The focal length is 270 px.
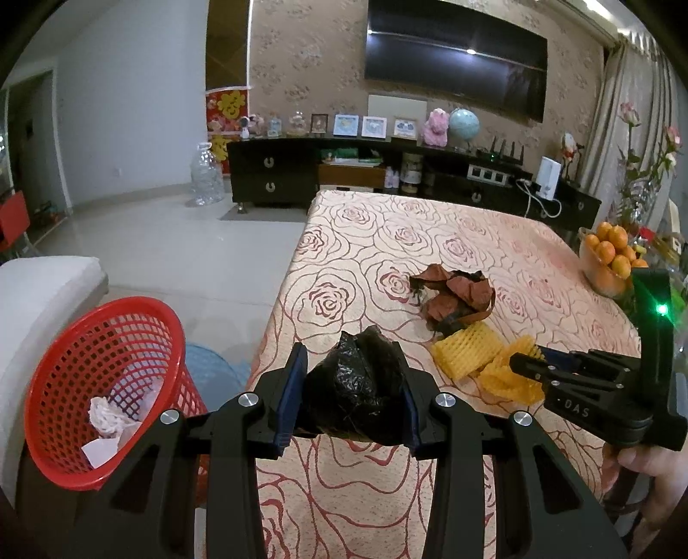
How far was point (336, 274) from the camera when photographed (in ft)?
1.168

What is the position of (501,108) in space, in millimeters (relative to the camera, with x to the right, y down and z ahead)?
(1005, -1142, 1198)

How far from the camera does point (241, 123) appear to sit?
3.921 ft

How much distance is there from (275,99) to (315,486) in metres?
1.888

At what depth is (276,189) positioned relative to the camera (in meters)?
1.344

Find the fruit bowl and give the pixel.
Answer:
(611, 266)

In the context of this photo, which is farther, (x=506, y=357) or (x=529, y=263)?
(x=529, y=263)

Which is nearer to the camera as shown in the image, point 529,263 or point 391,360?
point 391,360

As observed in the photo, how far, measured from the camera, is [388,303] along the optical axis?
1.034 feet

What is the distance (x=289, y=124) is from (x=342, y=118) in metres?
0.287

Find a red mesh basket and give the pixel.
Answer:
(103, 387)

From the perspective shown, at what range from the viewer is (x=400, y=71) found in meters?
1.131

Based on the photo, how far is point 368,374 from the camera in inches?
3.81

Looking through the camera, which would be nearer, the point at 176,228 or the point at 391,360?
the point at 391,360

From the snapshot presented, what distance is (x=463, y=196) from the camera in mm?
1226

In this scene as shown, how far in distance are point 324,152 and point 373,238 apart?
1069 millimetres

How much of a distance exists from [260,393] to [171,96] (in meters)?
2.292

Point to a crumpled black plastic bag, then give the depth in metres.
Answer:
[357, 382], 0.093 metres

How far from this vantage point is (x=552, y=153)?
136.1 cm

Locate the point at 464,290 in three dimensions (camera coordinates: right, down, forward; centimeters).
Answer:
(12.6, 0.4, 26.1)
